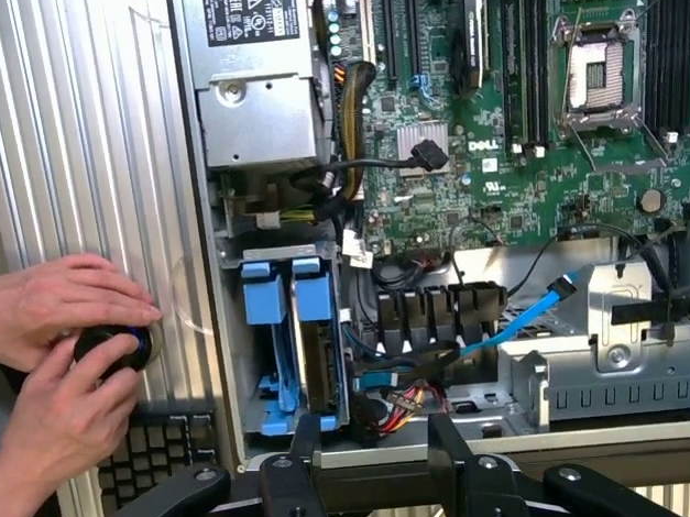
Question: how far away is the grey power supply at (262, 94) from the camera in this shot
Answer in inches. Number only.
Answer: 10

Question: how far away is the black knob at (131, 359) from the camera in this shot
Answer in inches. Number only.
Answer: 16

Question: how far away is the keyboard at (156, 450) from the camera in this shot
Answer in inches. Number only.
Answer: 17

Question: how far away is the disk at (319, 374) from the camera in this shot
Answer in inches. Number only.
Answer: 11

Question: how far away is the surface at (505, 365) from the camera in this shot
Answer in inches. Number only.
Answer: 13

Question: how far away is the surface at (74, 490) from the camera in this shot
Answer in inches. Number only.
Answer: 18

